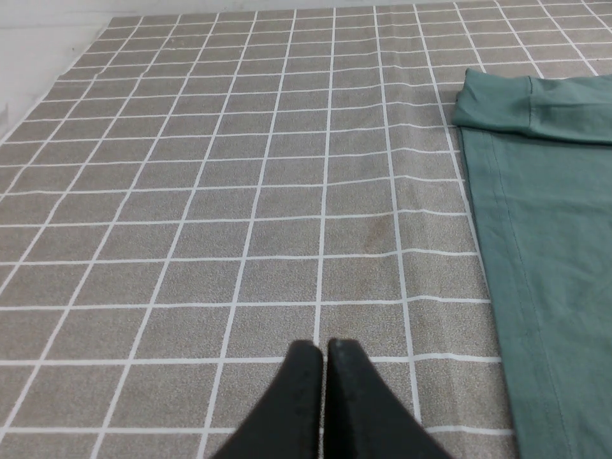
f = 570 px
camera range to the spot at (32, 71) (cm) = 62
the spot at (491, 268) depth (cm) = 33
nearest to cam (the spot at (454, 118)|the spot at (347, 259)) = spot at (347, 259)
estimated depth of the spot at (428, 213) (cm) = 37
